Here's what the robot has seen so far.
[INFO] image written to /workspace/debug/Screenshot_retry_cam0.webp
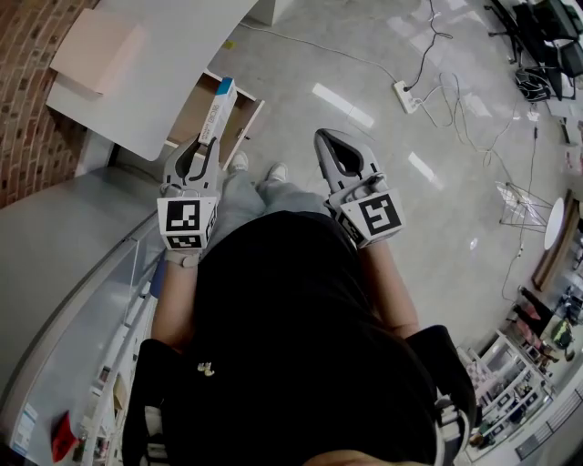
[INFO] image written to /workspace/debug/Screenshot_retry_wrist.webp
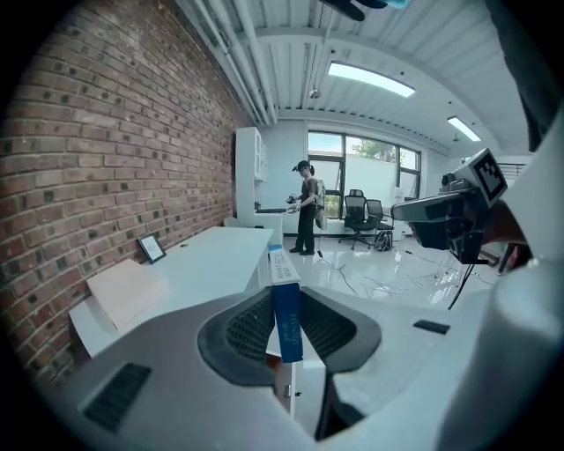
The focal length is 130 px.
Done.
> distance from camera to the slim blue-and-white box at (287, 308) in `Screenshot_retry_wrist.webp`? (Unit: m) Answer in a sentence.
It's roughly 0.09 m from the lens.
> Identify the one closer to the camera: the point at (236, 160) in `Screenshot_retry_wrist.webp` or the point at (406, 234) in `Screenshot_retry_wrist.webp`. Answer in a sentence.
The point at (236, 160) in `Screenshot_retry_wrist.webp` is the nearer one.
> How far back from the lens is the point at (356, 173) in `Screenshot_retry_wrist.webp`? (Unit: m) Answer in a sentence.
It's about 2.90 m away.
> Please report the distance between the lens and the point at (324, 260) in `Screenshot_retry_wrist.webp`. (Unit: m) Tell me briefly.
Approximately 2.03 m.
